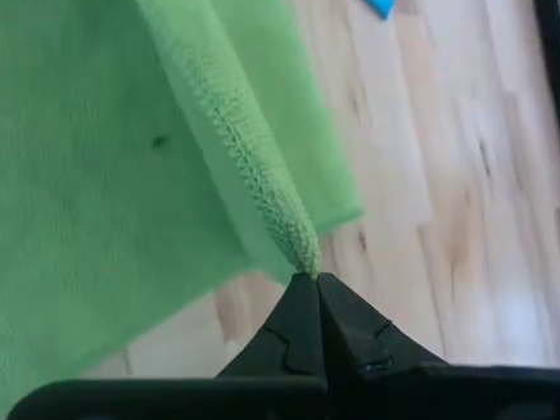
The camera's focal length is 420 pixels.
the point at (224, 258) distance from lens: 7.8 inches
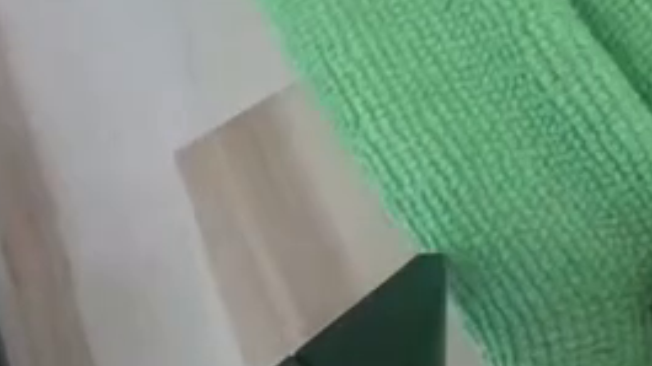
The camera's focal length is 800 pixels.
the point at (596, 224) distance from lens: 4.3 inches
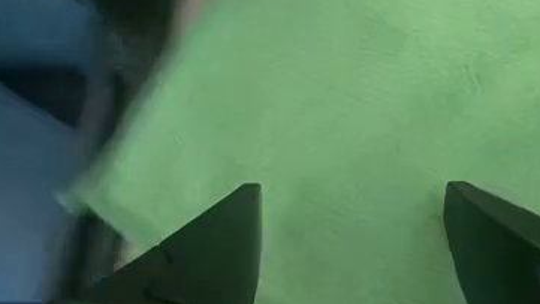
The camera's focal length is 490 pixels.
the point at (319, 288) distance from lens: 4.6 inches
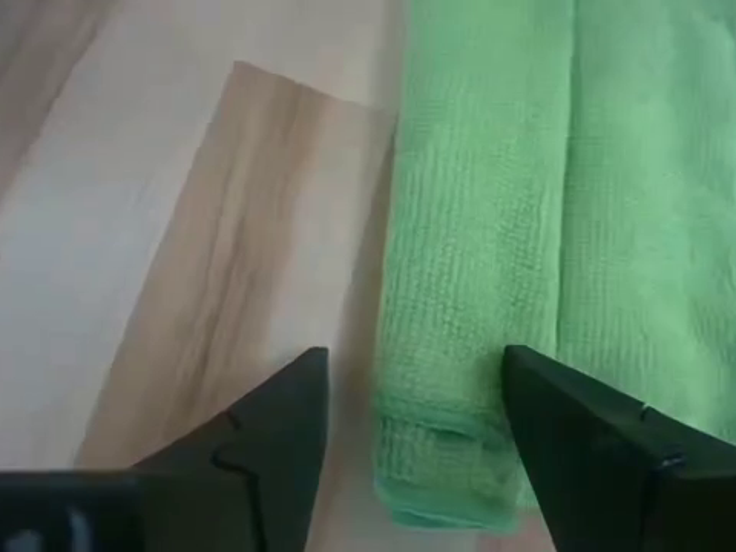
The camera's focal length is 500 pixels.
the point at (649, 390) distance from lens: 4.5 inches
